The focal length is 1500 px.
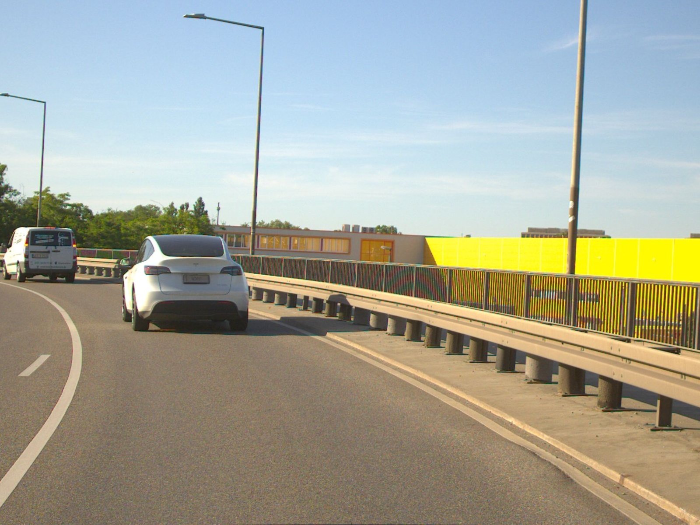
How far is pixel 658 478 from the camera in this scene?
9152mm

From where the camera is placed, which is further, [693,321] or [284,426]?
[693,321]

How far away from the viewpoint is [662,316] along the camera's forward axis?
64.8 feet

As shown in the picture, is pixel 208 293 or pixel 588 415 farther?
pixel 208 293

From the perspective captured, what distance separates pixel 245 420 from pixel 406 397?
8.26 feet

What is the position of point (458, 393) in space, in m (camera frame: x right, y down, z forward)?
(1.09, 1.31, 15.08)

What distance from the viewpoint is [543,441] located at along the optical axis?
11.5 meters

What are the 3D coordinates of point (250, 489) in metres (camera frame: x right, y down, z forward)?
(-0.60, 1.35, 8.99)

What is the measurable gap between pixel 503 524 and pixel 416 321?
15086 mm

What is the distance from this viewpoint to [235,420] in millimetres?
12579

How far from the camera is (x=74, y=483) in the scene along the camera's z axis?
30.6 feet

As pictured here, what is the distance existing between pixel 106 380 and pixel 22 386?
890 mm

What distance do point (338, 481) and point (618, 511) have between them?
1897 mm

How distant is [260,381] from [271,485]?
707 cm

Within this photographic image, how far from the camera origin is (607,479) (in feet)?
31.1

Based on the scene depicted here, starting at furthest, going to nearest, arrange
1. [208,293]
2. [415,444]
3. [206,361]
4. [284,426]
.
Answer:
[208,293], [206,361], [284,426], [415,444]

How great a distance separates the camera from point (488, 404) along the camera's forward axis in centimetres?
1398

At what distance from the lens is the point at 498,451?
10.7 meters

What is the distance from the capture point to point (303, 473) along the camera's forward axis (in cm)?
970

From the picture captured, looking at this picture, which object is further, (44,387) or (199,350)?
(199,350)

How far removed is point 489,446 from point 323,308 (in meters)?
19.5

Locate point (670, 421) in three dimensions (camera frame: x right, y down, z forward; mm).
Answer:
(2420, 1194, 11329)

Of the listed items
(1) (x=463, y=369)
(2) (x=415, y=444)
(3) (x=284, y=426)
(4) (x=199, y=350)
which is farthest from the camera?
(4) (x=199, y=350)
